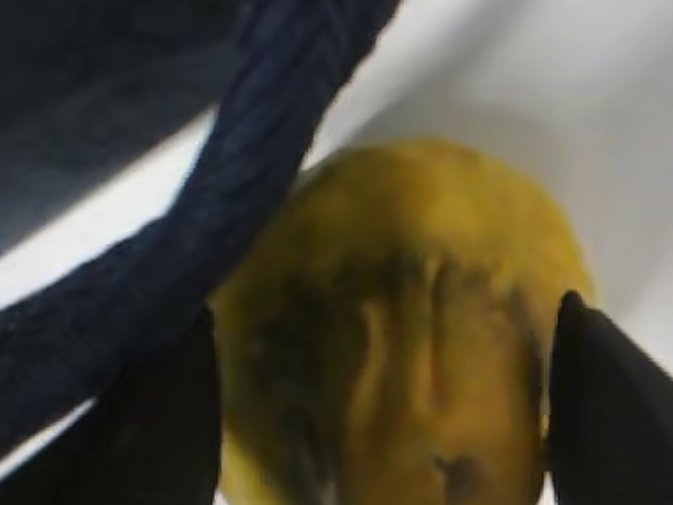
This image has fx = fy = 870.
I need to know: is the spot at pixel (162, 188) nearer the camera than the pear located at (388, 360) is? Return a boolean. false
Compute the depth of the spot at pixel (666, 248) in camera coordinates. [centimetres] It's 17.1 centimetres away.
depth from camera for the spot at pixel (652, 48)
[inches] That's 6.5 inches.
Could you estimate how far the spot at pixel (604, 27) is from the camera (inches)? I'd say 6.6 inches.
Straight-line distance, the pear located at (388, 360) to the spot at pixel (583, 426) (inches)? Best guess: 1.0 inches.
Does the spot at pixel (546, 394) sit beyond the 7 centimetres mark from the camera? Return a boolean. true
